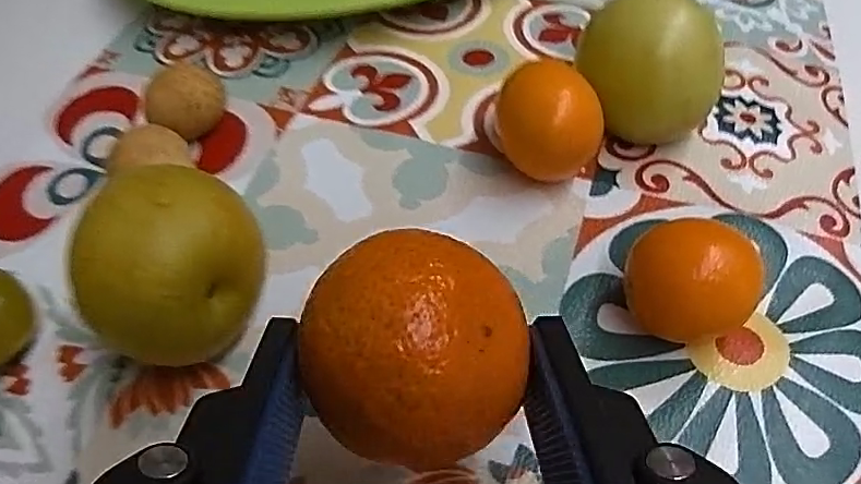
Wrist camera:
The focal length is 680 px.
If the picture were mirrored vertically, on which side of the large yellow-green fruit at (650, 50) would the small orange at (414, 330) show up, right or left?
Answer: left
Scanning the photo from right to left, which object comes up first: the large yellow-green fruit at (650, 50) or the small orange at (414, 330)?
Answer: the large yellow-green fruit
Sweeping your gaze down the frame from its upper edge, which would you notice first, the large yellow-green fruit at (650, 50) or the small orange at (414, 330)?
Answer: the large yellow-green fruit
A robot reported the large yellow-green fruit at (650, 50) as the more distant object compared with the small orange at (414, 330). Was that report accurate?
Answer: yes
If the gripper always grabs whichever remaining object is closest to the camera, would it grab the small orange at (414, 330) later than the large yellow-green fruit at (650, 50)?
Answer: no
